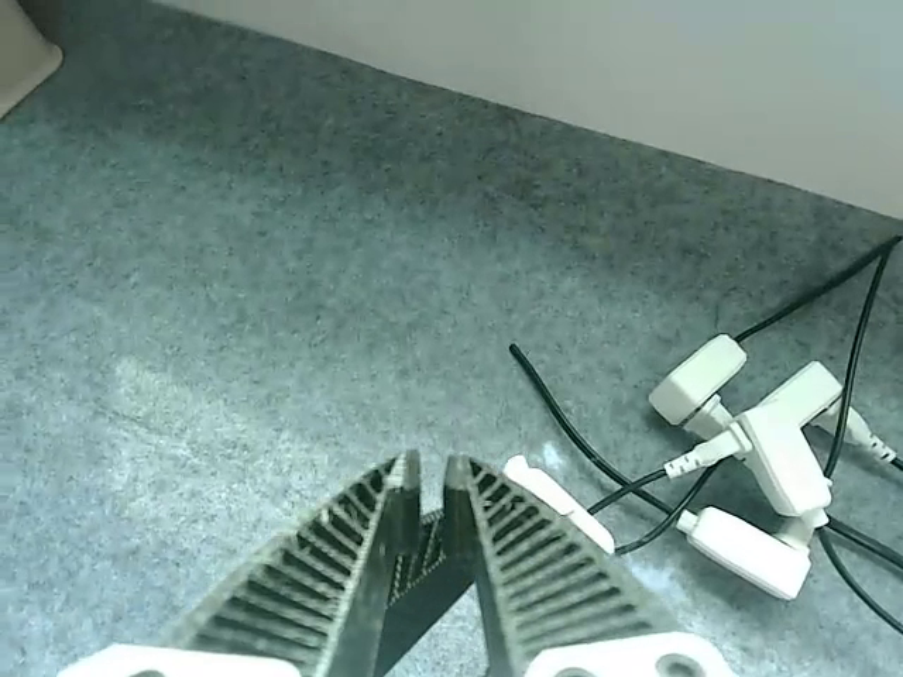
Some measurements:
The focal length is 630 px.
A gripper closing on the white adapter @ 772,564 needs an opening of about 21 millimetres.
From the viewpoint of this photo, the white adapter @ 772,564 is 281 millimetres away.
